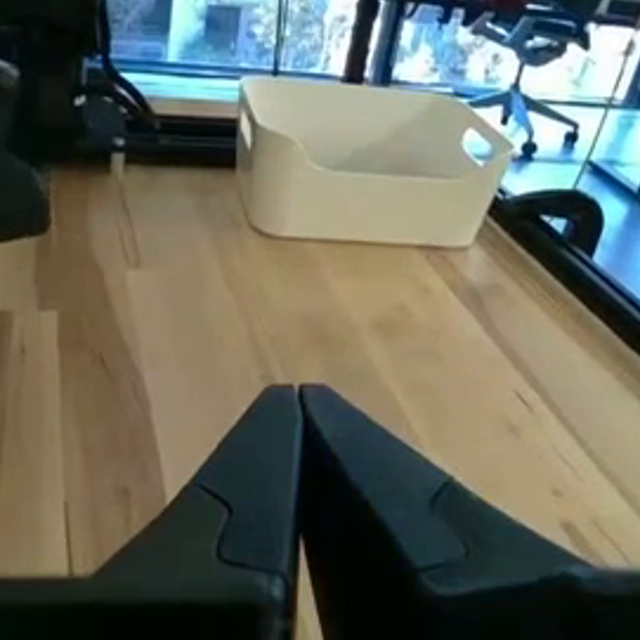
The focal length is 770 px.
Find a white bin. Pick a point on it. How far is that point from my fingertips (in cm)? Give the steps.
Where the fingertips would meet: at (306, 414), depth ~ 10.9 cm
White bin: at (402, 138), depth ~ 66.4 cm
Forward = object depth - fingertip depth = 66.4 - 10.9 = 55.5 cm
Right of the fingertips ~ 13.8 cm
Down from the fingertips ~ -14.6 cm
Distance = sqrt(forward**2 + right**2 + down**2) = sqrt(55.5**2 + 13.8**2 + (-14.6)**2) = 59.0 cm
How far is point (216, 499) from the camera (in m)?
0.070
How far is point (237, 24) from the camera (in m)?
3.232
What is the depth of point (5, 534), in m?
0.304
